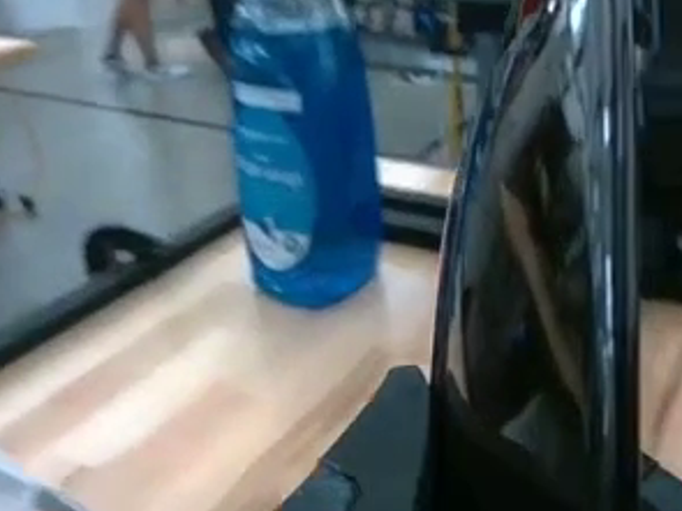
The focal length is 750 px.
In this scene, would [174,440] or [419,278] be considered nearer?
[174,440]

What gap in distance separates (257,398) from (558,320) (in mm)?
425

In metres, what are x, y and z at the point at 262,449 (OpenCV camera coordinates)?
(-0.045, 0.113, 0.438)

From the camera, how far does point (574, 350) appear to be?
0.226 feet

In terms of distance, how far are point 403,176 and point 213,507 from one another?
0.470 metres

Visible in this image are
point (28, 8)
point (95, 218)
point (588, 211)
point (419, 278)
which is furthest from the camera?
point (28, 8)

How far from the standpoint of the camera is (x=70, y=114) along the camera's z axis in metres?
4.137

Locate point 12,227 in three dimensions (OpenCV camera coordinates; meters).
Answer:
(-1.226, -0.102, 2.908)

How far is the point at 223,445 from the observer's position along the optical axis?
1.460 ft

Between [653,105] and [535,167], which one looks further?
[653,105]

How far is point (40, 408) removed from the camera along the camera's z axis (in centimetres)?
49.0

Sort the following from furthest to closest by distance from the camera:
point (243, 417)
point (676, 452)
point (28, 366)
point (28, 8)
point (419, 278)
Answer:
point (28, 8) → point (419, 278) → point (28, 366) → point (243, 417) → point (676, 452)

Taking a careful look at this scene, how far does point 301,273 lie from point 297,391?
0.360ft

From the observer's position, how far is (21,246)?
275.8 cm

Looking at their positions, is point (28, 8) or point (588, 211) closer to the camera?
point (588, 211)

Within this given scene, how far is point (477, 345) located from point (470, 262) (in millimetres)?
11

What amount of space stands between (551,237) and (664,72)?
18.64 inches

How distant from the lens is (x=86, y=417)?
0.479 meters

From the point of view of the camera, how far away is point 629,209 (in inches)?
2.73

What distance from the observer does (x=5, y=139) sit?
12.508 ft

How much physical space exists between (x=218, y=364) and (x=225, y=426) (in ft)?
0.224

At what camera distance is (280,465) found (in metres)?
0.424

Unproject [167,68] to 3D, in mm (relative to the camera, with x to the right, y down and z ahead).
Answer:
(-1073, -1168, 4795)
